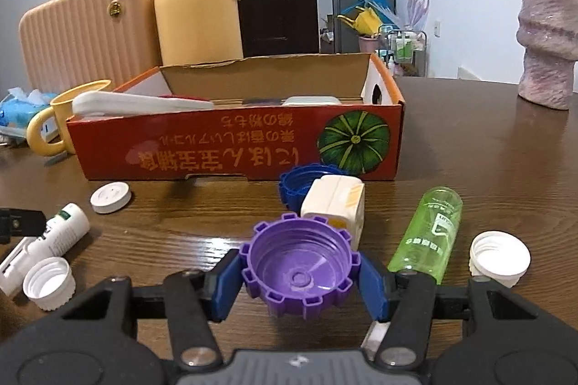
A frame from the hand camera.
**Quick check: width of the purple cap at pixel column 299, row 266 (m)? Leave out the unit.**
0.044

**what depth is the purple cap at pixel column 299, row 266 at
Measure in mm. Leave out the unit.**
138

